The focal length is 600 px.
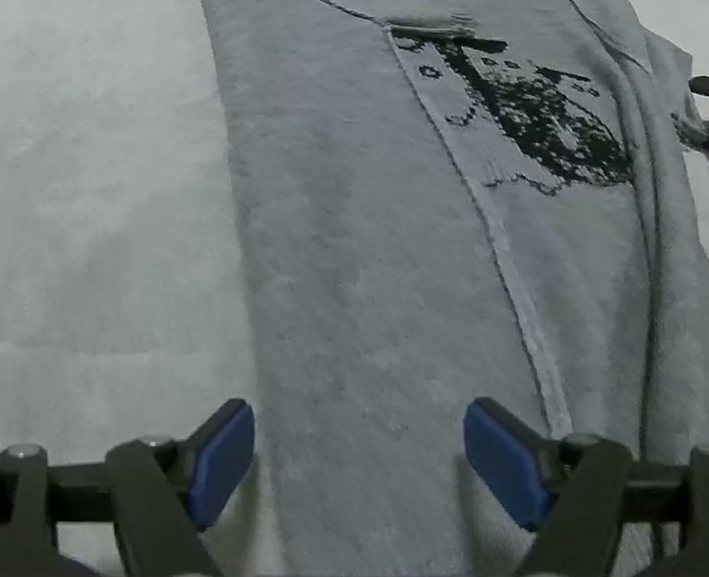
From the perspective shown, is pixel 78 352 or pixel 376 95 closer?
pixel 78 352

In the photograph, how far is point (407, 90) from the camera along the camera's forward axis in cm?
28.8

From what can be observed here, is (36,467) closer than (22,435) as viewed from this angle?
Yes

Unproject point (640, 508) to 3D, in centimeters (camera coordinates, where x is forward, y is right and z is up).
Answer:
(9.1, 4.9, -3.8)

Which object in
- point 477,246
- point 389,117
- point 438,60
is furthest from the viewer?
point 438,60

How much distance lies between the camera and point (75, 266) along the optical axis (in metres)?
0.20

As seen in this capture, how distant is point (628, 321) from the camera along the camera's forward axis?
0.768 feet

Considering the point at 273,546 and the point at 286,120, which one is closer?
the point at 273,546

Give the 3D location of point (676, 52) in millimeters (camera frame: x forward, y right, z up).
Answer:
(438, 279, 204)

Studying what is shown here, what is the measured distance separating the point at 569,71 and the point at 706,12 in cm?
40.0

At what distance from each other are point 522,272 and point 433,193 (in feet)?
0.16

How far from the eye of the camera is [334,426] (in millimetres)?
178

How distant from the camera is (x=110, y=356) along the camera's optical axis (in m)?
0.18

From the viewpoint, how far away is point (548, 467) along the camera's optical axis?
10.0 centimetres

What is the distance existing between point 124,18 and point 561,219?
0.25 m

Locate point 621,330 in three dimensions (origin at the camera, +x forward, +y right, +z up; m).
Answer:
(0.229, 0.110, -0.018)

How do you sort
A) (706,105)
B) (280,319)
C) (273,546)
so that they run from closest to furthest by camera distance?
(273,546) < (280,319) < (706,105)

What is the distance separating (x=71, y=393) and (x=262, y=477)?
2.59 inches

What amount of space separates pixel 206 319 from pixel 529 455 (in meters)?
0.13

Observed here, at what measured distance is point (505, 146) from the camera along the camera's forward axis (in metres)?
0.28

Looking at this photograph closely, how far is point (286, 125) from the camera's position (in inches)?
9.80

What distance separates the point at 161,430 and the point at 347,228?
0.10m

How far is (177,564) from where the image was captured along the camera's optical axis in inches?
2.64
